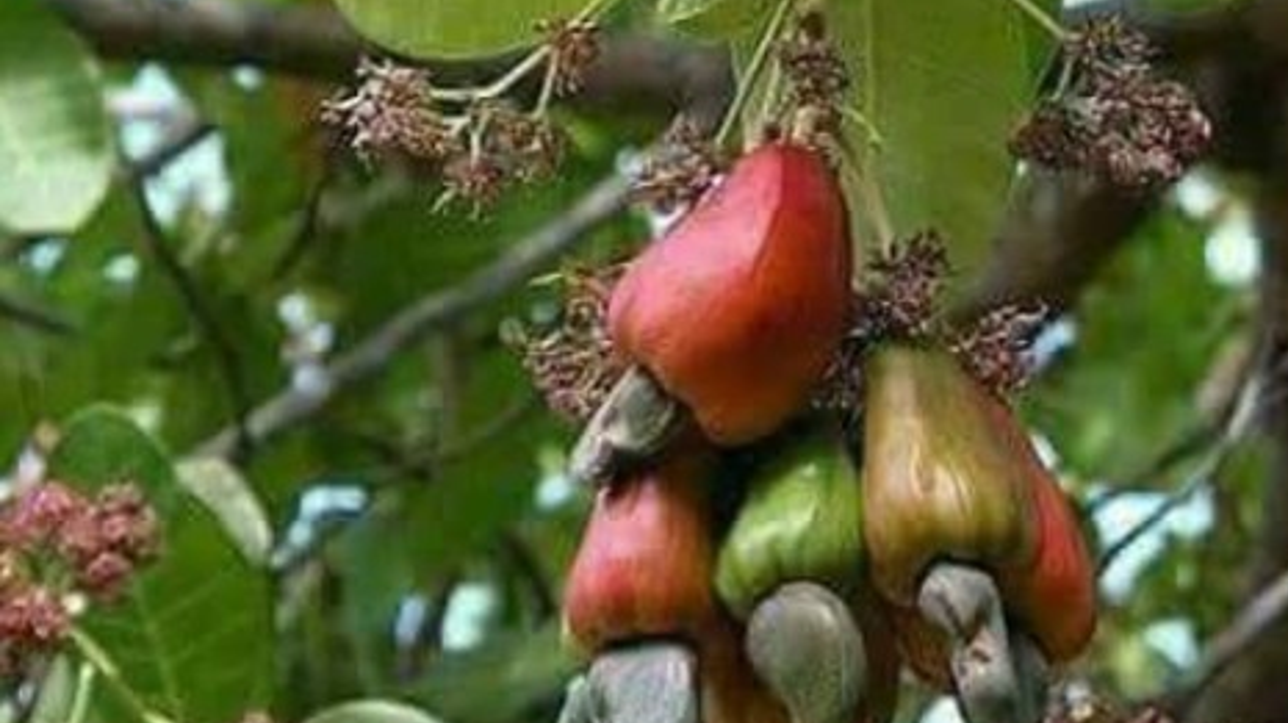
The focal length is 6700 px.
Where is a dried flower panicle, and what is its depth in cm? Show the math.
Location: (444, 134)
Edges: (331, 101), (558, 167)
Size in the image = √((558 - 331)² + (167 - 101)²) = 236 px
Actual size ≈ 4.2 cm
Distance = focal length × actual size / size in the image = 6700 × 4.2 / 236 = 119.2 cm
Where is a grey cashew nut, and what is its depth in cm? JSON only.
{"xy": [987, 663], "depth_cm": 110.1}
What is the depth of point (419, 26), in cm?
126.9
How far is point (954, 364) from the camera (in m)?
1.142
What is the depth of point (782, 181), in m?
1.141
